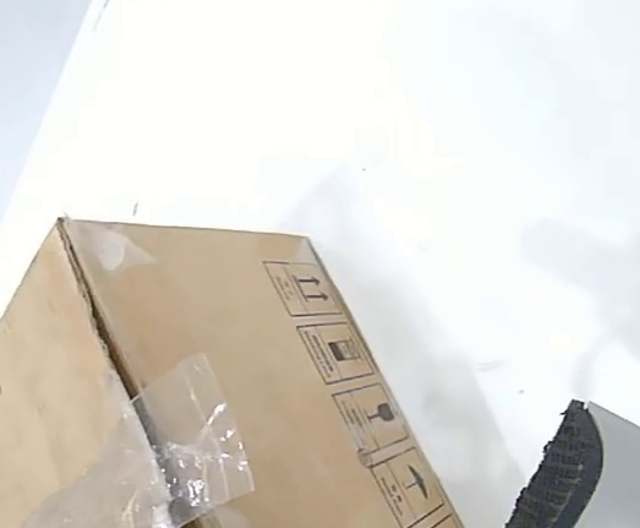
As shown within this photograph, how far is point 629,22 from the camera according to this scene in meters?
0.26

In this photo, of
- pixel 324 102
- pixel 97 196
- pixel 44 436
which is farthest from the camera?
pixel 97 196

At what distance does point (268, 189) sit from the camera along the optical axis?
0.37m

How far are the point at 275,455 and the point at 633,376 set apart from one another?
15.4 cm

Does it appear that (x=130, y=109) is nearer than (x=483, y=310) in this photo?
No

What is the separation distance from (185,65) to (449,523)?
1.091 ft

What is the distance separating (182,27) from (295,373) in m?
0.26

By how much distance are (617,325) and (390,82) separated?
161 mm

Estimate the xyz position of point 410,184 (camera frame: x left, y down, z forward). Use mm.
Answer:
(-42, -39, 316)

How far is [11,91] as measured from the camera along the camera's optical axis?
1818mm

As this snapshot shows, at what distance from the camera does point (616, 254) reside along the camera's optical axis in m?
0.26

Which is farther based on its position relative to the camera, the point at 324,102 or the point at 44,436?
the point at 324,102

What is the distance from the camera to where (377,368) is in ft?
1.06

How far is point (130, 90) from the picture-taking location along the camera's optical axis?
0.45m

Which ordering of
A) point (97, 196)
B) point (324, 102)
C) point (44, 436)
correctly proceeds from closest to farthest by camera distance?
point (44, 436)
point (324, 102)
point (97, 196)

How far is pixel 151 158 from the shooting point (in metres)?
0.44

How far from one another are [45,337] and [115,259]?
0.153 feet

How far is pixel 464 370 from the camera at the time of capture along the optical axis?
0.971ft

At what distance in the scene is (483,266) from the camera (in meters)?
0.29

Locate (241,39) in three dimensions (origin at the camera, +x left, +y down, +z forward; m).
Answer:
(0.052, -0.135, 0.385)

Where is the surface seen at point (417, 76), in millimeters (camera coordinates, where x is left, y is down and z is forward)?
(-44, -90, 314)

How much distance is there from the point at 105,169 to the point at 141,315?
0.28 meters
